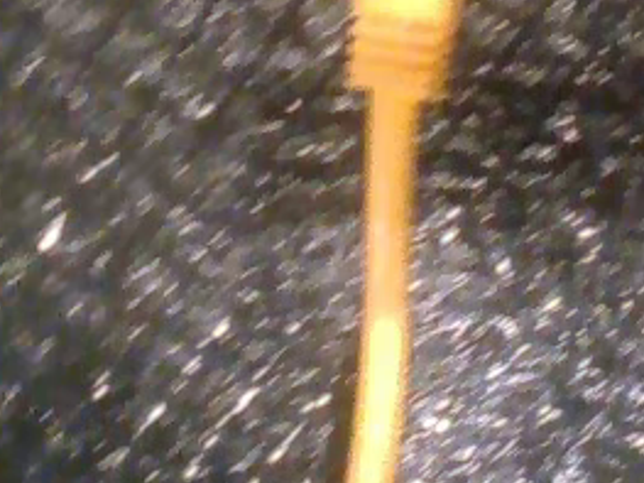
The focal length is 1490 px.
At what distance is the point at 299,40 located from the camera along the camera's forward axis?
0.629 feet

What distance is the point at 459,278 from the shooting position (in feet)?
0.675

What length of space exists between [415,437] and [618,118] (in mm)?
56

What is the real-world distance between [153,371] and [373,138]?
0.048m

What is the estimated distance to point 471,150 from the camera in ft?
0.647

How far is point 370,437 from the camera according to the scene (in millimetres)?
211

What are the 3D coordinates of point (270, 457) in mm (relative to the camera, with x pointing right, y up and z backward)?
(-7, -31, -218)

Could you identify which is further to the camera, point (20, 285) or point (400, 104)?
point (20, 285)

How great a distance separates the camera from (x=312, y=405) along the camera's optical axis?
0.706ft

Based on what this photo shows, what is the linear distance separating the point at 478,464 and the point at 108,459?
0.173 feet

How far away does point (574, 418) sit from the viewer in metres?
0.214

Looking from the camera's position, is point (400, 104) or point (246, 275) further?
point (246, 275)

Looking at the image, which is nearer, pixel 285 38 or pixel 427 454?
pixel 285 38

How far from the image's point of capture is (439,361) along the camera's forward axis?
0.211 metres

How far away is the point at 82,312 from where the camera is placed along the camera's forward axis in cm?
20.9

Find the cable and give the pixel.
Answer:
(393, 256)

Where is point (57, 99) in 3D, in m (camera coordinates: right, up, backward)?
(-0.034, 0.019, -0.196)

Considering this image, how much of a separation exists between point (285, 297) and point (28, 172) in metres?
0.039
